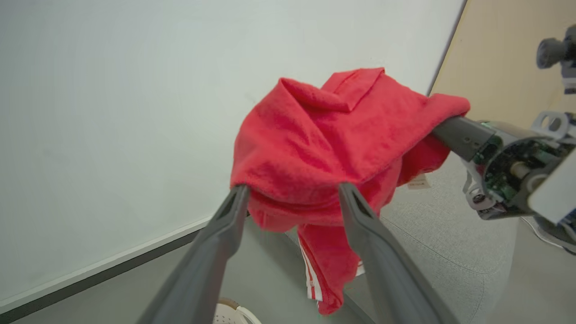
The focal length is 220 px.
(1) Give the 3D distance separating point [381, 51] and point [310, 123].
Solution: 991 millimetres
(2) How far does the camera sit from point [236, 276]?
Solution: 624 millimetres
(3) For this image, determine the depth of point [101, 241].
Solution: 512 millimetres
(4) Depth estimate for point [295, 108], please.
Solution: 120 millimetres
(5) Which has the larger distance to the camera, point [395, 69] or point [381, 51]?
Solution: point [395, 69]
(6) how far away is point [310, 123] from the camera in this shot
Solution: 121 millimetres
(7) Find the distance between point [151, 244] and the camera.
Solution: 599 millimetres
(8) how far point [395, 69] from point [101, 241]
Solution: 1308 millimetres
